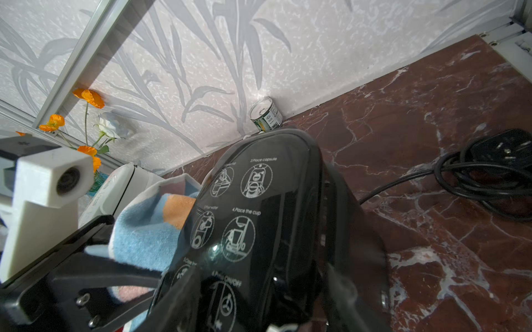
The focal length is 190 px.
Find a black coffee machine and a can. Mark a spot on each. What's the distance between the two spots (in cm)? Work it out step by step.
Black coffee machine: pixel (279, 259), depth ≈ 8.7 cm
Can: pixel (265, 114), depth ≈ 47.1 cm
Gap in the image plane ≈ 16.4 cm
Depth gap = 47.1 - 8.7 = 38.4 cm
Distance = √(gap in the image plane² + depth gap²) = √(16.4² + 38.4²) = 41.8 cm
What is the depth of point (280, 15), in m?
0.367
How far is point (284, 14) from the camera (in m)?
0.366
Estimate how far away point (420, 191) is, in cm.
26.5
